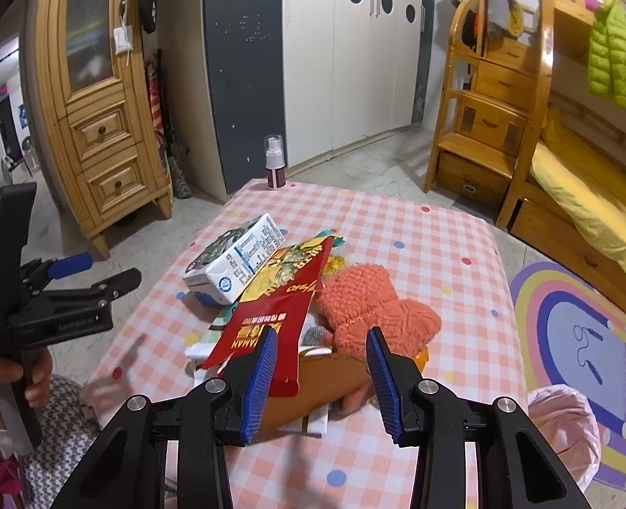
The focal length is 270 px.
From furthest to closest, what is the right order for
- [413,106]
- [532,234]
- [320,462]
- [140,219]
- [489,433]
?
1. [413,106]
2. [140,219]
3. [532,234]
4. [320,462]
5. [489,433]

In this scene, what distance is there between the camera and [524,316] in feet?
2.38

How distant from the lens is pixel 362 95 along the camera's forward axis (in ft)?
5.03

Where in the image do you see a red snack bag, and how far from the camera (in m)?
(274, 317), 0.209 m

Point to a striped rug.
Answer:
(591, 330)

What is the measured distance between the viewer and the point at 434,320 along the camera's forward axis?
0.19m

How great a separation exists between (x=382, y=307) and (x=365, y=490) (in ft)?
0.49

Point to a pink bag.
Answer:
(565, 436)

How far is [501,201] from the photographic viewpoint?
1.13 m

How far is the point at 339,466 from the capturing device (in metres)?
0.16

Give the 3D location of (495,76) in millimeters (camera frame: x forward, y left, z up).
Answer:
(1183, -1168, 1184)

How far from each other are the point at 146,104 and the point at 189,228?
591 mm

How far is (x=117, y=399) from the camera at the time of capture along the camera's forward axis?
19.0 cm

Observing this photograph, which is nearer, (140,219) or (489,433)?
(489,433)

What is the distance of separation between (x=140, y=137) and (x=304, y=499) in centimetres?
121.6

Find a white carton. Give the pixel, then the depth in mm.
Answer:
[234,264], 254 mm

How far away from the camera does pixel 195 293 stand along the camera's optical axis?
0.891 ft

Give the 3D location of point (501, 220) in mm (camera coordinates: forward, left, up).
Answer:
(1086, -915, 178)

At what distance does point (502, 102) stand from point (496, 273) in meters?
1.56

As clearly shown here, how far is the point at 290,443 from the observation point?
0.18 meters

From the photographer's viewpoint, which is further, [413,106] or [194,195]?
[413,106]
